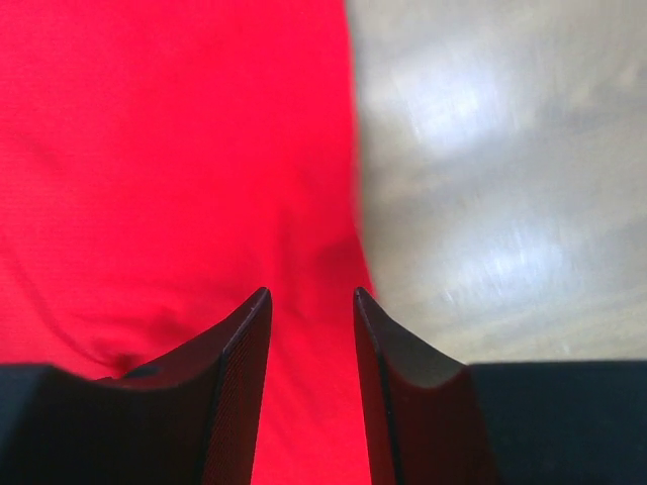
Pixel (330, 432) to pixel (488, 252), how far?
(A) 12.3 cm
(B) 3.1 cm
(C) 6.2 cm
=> (A) 12.3 cm
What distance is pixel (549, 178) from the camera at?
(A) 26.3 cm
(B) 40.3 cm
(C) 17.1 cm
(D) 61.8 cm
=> (C) 17.1 cm
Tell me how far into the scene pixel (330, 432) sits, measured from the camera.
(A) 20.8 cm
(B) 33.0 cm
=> (A) 20.8 cm
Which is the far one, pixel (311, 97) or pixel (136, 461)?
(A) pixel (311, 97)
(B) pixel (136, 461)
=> (A) pixel (311, 97)
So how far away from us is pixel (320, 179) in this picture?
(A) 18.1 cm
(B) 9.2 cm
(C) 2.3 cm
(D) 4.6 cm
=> (A) 18.1 cm
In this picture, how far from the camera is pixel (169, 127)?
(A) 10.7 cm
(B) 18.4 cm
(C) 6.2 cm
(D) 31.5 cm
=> (B) 18.4 cm
